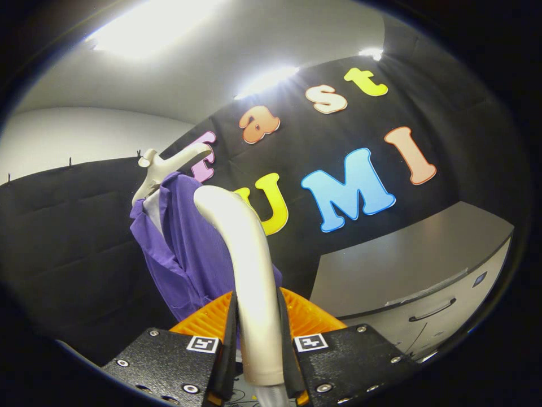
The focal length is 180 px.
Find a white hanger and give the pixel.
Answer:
(159, 166)

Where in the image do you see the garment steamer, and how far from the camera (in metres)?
[244,259], 0.127 metres

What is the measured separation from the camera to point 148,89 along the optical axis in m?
1.682

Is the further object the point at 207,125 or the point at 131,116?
the point at 131,116

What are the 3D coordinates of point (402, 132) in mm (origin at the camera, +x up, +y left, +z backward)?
(375, -610, -625)

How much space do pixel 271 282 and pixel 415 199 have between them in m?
0.808

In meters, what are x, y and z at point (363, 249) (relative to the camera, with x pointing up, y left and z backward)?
(-0.155, -0.287, -0.501)

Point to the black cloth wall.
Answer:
(58, 238)

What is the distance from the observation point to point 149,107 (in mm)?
2110

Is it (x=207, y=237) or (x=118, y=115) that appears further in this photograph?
(x=118, y=115)

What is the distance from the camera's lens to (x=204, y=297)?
352 mm

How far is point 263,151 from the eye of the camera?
925 mm

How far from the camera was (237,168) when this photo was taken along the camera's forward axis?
97.8cm

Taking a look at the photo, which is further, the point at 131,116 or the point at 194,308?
the point at 131,116

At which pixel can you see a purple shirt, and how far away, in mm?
(183, 254), 382 mm

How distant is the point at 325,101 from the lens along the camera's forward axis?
0.773 metres

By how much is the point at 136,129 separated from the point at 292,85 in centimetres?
226.9

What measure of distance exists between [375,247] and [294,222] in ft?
1.428

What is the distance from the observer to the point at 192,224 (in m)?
0.377

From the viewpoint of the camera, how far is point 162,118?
2.484m

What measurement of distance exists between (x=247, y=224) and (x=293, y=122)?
0.869 meters

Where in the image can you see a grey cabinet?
(413, 276)
